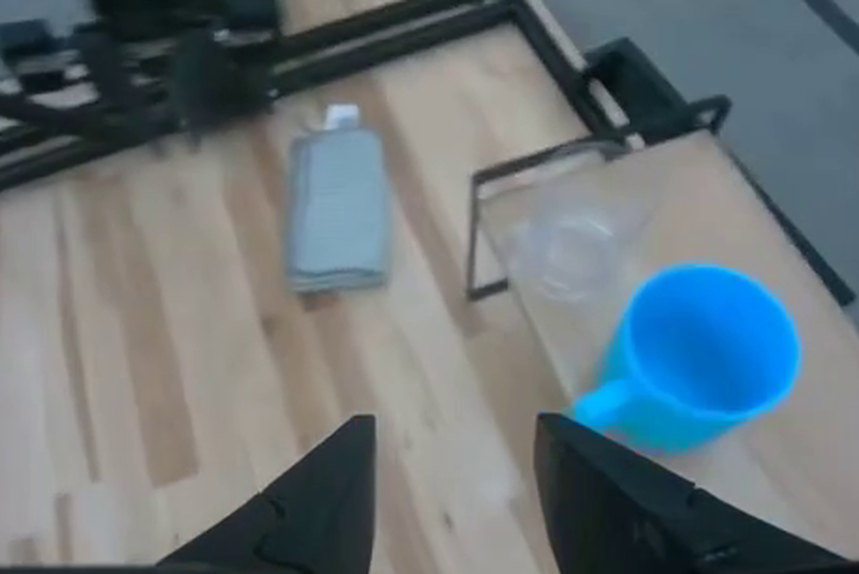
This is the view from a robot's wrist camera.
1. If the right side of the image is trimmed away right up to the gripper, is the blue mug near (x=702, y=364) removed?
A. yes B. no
A. yes
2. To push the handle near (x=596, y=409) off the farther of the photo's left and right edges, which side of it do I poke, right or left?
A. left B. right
B. right
